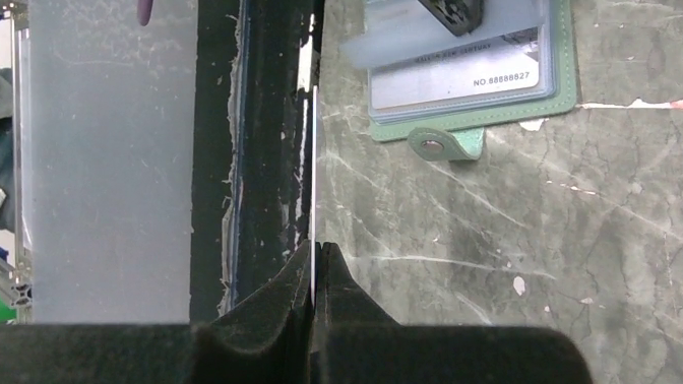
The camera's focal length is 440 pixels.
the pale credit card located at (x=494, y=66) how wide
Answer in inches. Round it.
1 in

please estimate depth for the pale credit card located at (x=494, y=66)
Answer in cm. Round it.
20 cm

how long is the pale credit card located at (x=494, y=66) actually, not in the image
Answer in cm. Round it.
9 cm

